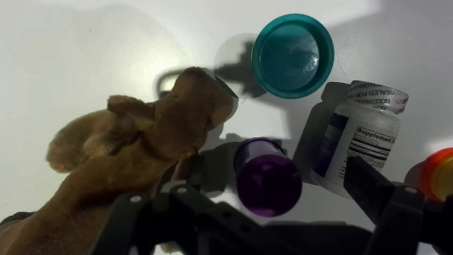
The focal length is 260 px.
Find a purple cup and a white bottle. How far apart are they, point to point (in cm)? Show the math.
Purple cup: pixel (268, 174), depth ≈ 17.2 cm
White bottle: pixel (362, 131), depth ≈ 17.7 cm
Difference in the image plane ≈ 7.1 cm
Depth difference = 17.7 - 17.2 = 0.5 cm
Distance = √(difference in the image plane² + depth difference²) = √(7.1² + 0.5²) = 7.1 cm
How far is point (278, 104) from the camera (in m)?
0.220
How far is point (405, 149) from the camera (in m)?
0.227
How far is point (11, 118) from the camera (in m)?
0.223
